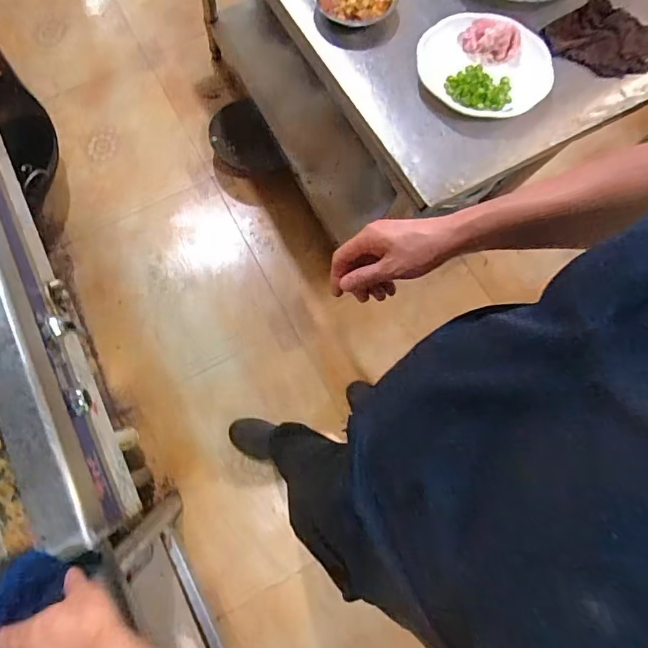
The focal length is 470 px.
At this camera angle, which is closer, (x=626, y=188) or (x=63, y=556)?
(x=626, y=188)

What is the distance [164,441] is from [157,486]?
0.124 meters

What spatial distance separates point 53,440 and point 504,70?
98.3cm

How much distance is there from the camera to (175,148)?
170.8 centimetres

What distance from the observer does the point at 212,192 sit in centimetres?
168.8

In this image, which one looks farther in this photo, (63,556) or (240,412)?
(240,412)

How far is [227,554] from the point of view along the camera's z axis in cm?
137.2

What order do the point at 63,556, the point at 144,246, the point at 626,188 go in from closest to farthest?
the point at 626,188 < the point at 63,556 < the point at 144,246

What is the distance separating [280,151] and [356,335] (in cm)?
72.4

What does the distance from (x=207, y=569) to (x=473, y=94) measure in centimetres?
132.6

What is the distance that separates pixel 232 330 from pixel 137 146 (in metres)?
0.851

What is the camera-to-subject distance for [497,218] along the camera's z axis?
0.488 meters

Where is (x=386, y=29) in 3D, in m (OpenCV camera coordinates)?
(0.110, -0.553, 0.858)

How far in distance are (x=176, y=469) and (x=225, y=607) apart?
371 mm

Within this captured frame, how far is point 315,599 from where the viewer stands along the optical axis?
137.6cm

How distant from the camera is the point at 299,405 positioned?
1.496 meters

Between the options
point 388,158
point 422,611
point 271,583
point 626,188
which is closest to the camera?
point 422,611

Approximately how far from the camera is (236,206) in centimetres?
161.9

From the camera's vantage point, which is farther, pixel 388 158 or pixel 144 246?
pixel 144 246

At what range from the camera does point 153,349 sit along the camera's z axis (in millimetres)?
1461

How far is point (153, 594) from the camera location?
111.9 cm

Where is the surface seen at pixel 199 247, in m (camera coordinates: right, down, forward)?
(-0.456, -0.278, 1.615)

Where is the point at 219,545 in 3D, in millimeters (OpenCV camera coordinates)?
(-310, 619, 1373)
